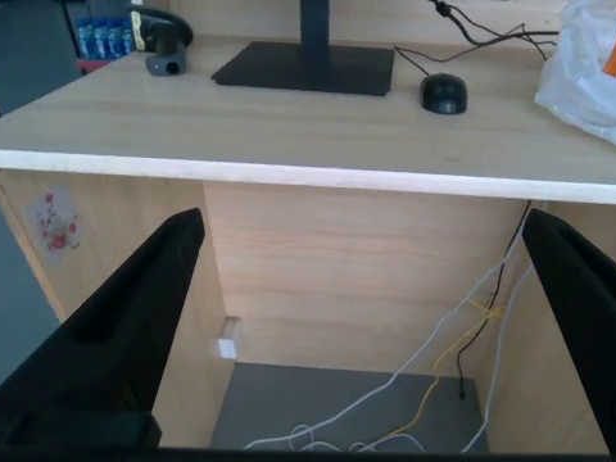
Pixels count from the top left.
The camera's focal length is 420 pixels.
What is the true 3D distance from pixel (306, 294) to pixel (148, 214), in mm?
about 513 mm

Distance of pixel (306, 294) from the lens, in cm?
about 112.1 cm

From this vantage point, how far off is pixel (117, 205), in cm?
about 64.2 cm

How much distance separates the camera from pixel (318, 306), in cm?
about 114.3 cm

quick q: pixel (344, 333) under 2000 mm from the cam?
yes

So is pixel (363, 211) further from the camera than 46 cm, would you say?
yes

